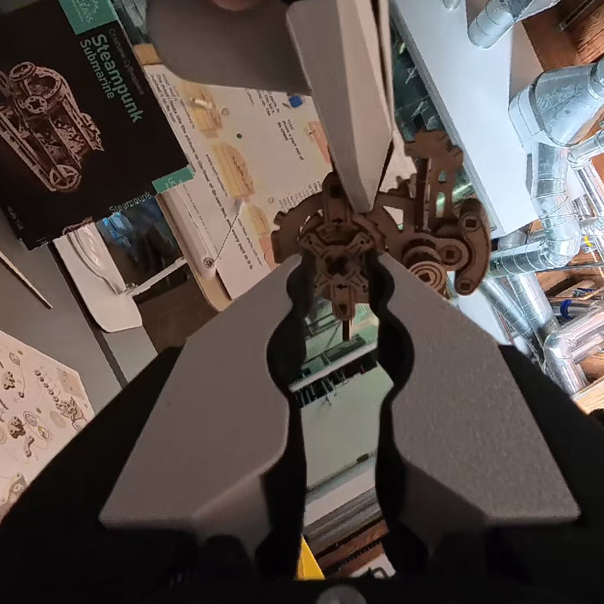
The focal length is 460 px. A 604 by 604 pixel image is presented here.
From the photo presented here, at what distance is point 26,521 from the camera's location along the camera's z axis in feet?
0.224

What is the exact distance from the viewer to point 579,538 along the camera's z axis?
5.8cm

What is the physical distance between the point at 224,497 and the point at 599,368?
13.585 ft

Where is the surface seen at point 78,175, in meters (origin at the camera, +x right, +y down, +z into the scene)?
(-0.204, -0.119, 0.455)

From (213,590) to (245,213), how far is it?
0.527 metres

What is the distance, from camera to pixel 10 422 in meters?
0.307

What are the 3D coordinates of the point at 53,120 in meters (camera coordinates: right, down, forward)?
(-0.225, -0.169, 0.451)

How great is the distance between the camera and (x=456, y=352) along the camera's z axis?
0.294 feet

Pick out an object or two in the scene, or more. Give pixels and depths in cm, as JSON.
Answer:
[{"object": "printed parts leaf", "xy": [16, 398], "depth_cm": 33.2}, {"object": "black kit box", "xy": [52, 117], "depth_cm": 45.1}, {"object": "thin stick", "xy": [1, 257], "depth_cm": 40.9}]

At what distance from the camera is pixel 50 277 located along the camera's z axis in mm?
486

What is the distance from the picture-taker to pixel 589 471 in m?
0.066

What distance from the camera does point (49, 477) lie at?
7.4 cm

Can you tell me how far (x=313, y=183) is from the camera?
595 mm
